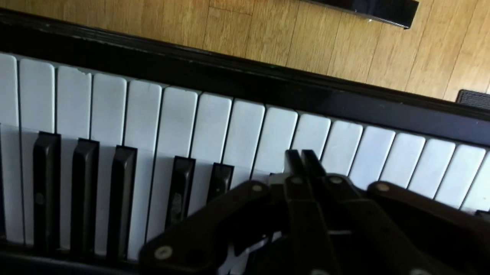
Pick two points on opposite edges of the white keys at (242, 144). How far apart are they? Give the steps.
Actual size ≈ 2.2 cm
Edges: (226, 141), (256, 148)
Size in pixels = √((256 - 226)² + (148 - 141)²) = 31 px
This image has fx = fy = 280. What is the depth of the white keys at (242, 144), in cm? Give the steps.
Distance from the camera = focal length · actual size / size in pixels = 280 · 2.2 / 31 = 19.9 cm
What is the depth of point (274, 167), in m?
0.208
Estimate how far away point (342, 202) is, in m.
0.107
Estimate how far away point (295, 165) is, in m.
0.146
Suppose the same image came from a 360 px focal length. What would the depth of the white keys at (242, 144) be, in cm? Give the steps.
Distance from the camera = focal length · actual size / size in pixels = 360 · 2.2 / 31 = 25.5 cm
